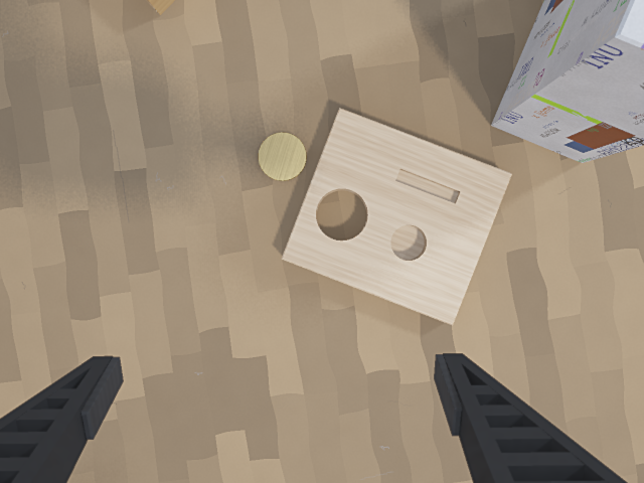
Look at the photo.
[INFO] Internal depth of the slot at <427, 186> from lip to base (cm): 0.4 centimetres
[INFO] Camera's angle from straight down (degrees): 2°
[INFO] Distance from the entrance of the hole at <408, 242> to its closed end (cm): 0.8 centimetres
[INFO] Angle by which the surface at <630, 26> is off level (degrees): 1°
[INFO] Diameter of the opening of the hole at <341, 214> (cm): 2.3 centimetres
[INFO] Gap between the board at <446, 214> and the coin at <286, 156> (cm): 0.6 centimetres
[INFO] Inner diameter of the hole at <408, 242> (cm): 1.6 centimetres
